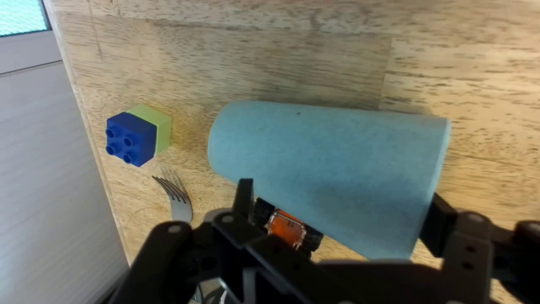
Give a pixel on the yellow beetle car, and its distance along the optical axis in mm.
No yellow beetle car visible
What depth does the camera see the fork at (mm)? Number only.
306
Is the breadth of the blue-green block at x=133, y=137 smaller than 20 mm? Reply YES or NO.
NO
